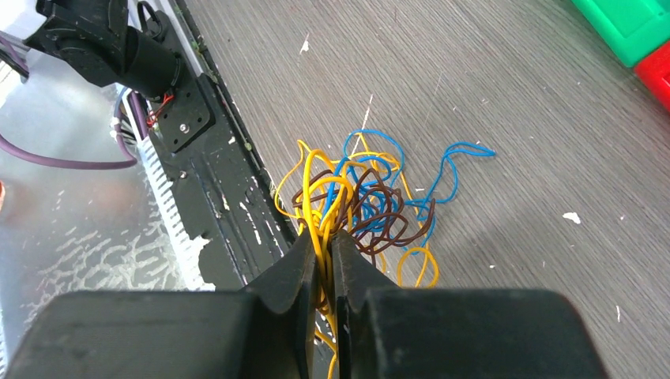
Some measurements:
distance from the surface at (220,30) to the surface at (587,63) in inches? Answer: 14.5
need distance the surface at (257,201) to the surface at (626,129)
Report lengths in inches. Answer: 11.8
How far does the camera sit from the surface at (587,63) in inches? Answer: 9.6
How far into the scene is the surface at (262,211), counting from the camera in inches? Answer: 13.3
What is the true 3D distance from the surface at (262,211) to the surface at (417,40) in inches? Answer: 8.4
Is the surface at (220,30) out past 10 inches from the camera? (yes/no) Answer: yes
